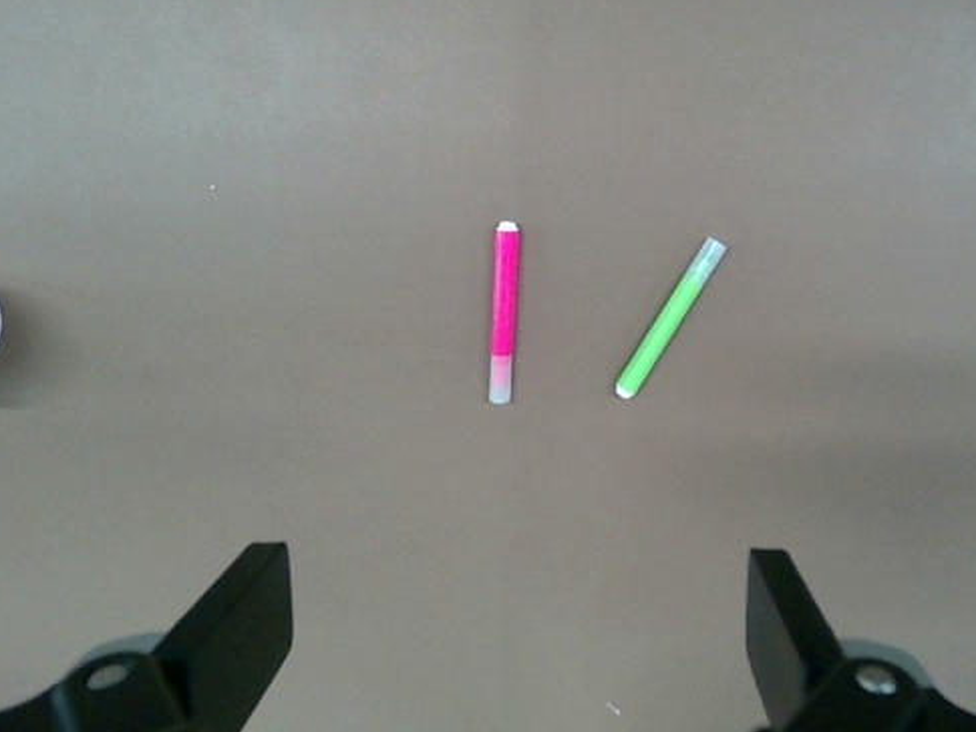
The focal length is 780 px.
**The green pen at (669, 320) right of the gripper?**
yes

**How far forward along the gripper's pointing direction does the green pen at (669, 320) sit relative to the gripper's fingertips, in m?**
0.397 metres

